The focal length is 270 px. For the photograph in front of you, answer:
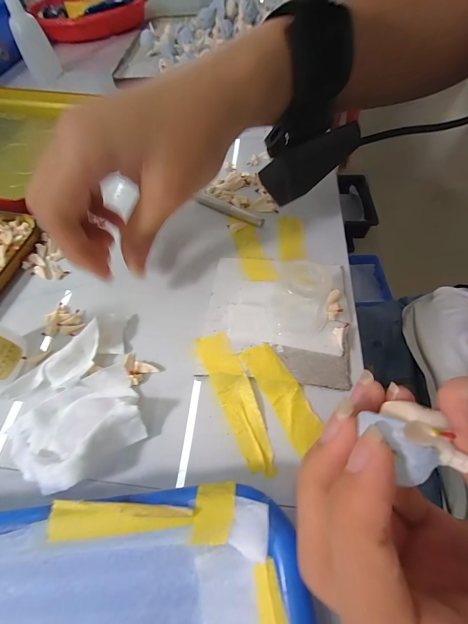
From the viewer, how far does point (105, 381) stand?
0.156 metres

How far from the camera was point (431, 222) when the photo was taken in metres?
1.552

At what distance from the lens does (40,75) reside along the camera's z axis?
41.2cm

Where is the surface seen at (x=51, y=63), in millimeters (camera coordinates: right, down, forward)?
(-271, -365, 415)

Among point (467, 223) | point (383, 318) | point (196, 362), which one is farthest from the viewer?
point (467, 223)

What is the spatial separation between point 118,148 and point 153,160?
1.6 centimetres

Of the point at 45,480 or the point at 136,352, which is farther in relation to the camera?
the point at 136,352

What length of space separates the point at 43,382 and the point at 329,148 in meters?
0.237

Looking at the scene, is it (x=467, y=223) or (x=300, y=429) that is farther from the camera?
(x=467, y=223)

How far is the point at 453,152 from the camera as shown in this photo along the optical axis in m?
1.540

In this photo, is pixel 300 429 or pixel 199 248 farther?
pixel 199 248

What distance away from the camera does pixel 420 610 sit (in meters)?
0.062

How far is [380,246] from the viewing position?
1606 millimetres

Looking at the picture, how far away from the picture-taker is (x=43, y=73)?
0.413 meters

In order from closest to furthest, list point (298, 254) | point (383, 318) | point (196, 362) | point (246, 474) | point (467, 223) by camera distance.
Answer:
1. point (246, 474)
2. point (196, 362)
3. point (298, 254)
4. point (383, 318)
5. point (467, 223)

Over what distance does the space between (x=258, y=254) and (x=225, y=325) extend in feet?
0.219

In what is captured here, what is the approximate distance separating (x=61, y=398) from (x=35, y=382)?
23mm

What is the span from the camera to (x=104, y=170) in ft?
0.416

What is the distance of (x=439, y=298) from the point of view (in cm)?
33.9

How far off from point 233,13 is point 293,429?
49.7 centimetres

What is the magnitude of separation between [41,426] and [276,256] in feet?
0.614

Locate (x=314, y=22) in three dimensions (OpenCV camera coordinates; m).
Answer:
(0.038, -0.140, 0.141)

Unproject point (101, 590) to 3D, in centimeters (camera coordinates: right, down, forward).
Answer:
(-5.8, 12.1, 11.1)
